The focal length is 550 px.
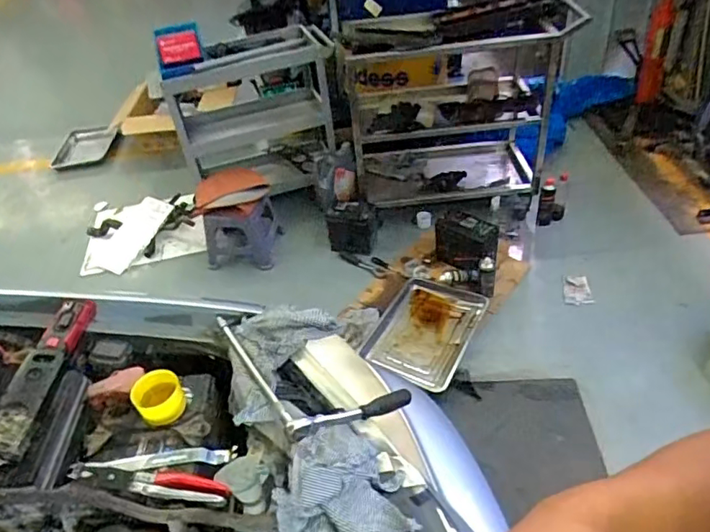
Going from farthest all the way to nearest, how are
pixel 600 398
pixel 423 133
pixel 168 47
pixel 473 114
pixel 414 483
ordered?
1. pixel 168 47
2. pixel 423 133
3. pixel 473 114
4. pixel 600 398
5. pixel 414 483

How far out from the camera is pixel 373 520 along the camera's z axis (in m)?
0.703

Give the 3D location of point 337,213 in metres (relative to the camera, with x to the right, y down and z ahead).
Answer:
(-0.079, -0.236, 2.440)

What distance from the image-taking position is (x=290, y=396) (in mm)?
847

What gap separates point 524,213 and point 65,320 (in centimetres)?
170.0

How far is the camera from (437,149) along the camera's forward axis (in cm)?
227.5

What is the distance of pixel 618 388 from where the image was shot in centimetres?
174.6

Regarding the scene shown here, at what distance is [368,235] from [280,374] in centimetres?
160.3

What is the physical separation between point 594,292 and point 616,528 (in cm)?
183.2

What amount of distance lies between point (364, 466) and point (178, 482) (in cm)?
25.2

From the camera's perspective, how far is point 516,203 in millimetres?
2146

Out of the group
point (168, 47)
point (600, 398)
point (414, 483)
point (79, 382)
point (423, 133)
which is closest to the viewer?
point (414, 483)

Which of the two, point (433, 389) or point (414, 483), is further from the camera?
point (433, 389)

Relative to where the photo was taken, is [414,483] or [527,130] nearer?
[414,483]

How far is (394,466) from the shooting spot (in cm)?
79.6

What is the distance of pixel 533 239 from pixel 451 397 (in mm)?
775

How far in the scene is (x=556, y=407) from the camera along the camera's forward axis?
172.5cm

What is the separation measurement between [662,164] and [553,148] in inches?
17.74

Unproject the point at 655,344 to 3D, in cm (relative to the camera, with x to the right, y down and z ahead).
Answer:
(98.9, 25.7, 180.0)

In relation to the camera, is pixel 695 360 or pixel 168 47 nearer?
pixel 695 360

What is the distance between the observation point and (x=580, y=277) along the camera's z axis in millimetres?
2003

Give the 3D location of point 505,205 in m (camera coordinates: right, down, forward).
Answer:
(0.593, -0.238, 2.164)

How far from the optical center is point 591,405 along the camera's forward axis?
1.722 metres
